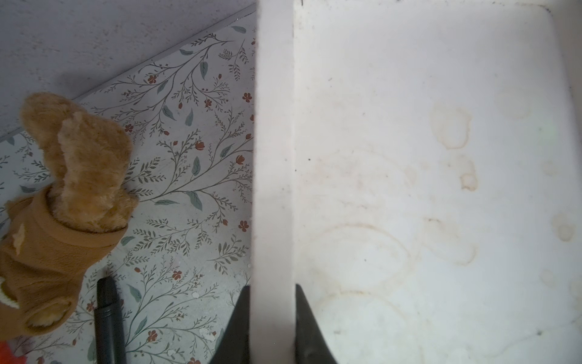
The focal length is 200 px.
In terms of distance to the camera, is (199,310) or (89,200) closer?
(89,200)

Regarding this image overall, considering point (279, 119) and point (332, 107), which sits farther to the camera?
point (332, 107)

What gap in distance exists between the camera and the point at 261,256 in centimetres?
7.0

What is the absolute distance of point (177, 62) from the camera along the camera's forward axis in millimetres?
366

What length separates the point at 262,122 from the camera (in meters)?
0.076

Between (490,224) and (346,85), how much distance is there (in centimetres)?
10.1

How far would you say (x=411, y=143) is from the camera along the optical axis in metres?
0.110

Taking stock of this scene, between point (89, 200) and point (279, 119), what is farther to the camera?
point (89, 200)

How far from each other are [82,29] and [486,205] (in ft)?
1.607

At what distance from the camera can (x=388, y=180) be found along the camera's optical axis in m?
0.108

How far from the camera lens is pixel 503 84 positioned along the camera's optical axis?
0.373 feet

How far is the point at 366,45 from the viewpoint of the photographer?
4.60 inches

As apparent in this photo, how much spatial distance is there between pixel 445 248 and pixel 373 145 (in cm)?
6.1

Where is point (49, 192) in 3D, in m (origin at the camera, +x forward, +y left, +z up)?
(0.253, 0.288, -0.015)

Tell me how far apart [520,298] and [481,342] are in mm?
28

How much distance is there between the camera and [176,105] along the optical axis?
13.99 inches

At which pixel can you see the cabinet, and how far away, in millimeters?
(272,158), 75 millimeters

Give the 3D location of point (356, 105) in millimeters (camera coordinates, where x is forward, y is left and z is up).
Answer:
(112, -42, 39)
